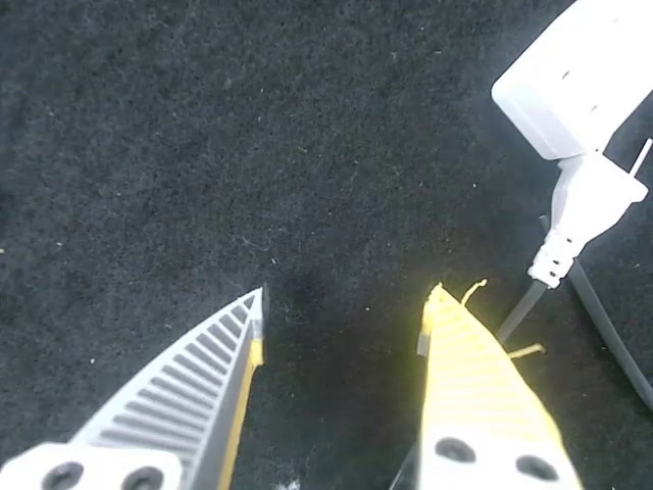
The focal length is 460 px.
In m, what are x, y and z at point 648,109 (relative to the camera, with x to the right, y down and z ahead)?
(0.105, -0.040, 0.146)

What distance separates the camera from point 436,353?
0.332 ft

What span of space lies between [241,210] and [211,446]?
6.9 cm

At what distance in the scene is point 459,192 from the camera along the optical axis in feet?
0.46

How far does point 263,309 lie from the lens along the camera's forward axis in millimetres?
132

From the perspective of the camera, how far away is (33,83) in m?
0.13

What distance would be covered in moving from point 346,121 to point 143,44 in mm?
61

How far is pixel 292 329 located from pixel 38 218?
0.256 ft

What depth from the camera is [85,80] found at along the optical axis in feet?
0.42

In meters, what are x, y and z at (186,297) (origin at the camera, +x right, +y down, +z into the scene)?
(-0.037, 0.017, 0.135)

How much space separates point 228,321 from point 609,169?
0.11 m

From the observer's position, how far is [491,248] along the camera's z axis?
0.469ft

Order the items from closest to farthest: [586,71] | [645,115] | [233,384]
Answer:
1. [233,384]
2. [586,71]
3. [645,115]

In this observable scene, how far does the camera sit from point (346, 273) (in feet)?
0.46

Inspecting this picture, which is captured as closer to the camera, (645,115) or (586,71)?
(586,71)

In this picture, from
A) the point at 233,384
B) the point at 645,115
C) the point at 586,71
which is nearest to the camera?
the point at 233,384

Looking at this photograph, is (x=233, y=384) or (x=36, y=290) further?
(x=36, y=290)

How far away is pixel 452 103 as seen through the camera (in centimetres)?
13.9

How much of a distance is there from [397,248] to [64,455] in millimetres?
98

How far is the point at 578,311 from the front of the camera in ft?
0.48

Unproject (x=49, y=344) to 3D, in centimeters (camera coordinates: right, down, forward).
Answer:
(-7.5, 3.0, 13.2)

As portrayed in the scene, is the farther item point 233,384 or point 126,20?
point 126,20

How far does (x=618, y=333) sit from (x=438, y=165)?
80 millimetres
